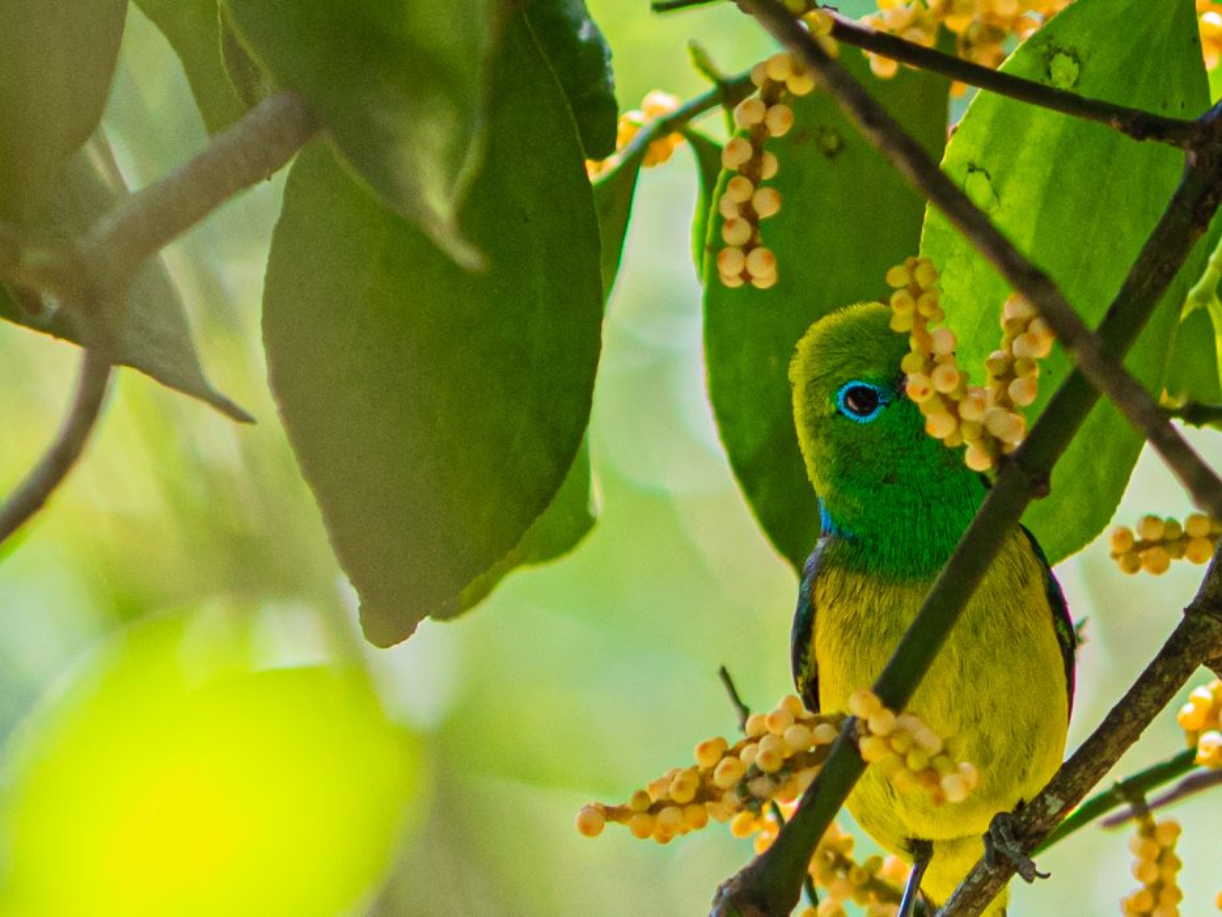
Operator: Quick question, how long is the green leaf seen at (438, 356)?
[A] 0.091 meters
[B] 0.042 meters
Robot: A
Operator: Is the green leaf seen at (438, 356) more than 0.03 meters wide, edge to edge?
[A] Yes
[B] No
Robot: A
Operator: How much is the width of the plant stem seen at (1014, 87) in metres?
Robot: 0.003 meters.
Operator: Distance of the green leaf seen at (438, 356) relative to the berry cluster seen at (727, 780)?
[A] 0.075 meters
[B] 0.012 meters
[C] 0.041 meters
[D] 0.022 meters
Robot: A
